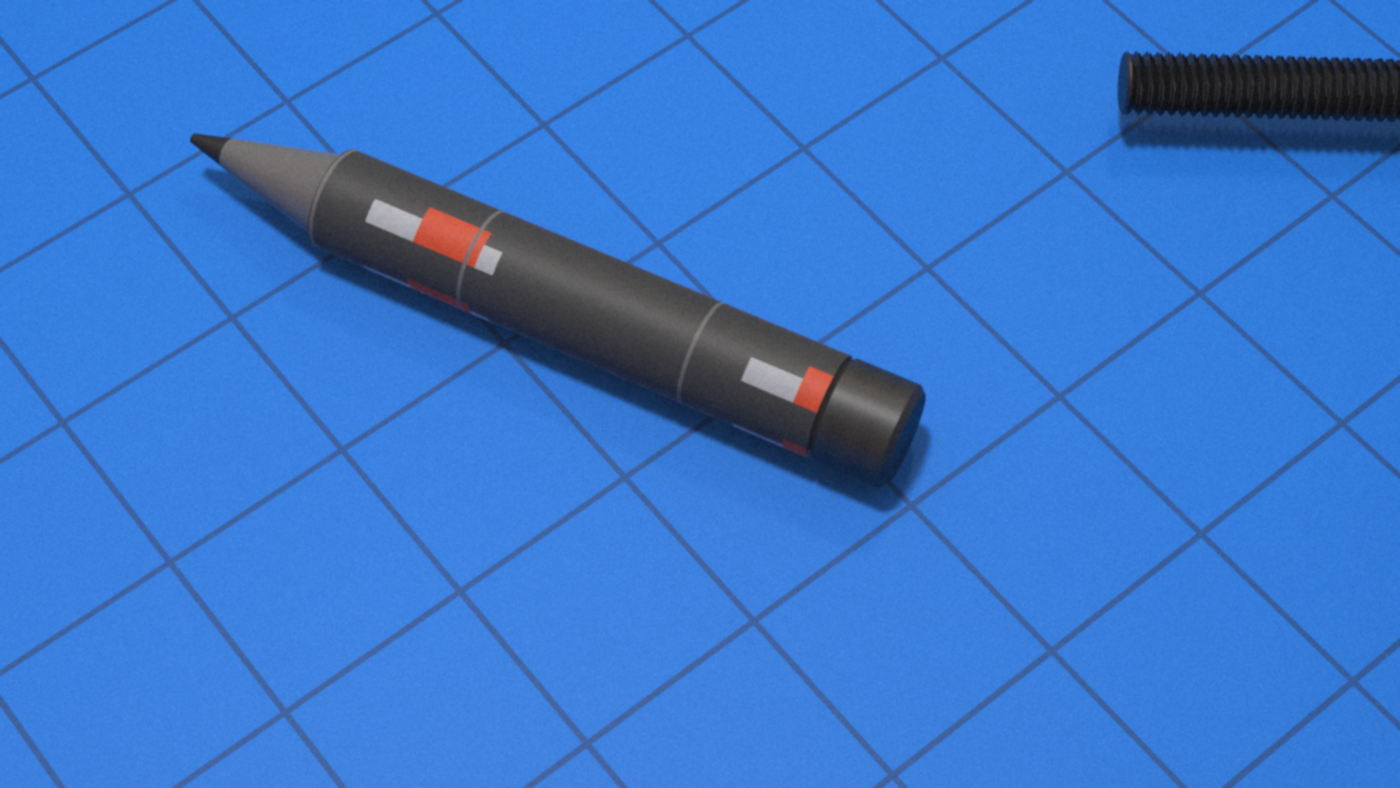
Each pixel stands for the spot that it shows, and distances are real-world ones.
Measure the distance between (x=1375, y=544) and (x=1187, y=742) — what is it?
42 millimetres

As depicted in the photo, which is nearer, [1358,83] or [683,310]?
[683,310]

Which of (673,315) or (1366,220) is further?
(1366,220)

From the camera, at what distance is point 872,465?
1.043 feet

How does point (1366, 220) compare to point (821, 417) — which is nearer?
point (821, 417)

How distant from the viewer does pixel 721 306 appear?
0.327 meters

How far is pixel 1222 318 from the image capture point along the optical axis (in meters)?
0.343

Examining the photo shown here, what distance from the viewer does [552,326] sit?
0.329 meters

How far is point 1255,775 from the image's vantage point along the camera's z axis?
0.306m

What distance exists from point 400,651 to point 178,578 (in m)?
0.033

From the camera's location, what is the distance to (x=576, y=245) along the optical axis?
332 millimetres

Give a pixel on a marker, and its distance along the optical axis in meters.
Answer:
(589, 305), 0.326 meters

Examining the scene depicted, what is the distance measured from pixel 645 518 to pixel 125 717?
7.6 centimetres

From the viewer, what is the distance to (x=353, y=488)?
0.327 metres

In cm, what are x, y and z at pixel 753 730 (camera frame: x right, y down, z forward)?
(0.7, 4.5, 30.9)

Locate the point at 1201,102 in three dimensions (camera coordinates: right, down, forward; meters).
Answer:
(0.077, -0.045, 0.352)

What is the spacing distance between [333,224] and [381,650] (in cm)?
6.4

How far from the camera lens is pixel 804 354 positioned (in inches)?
12.64
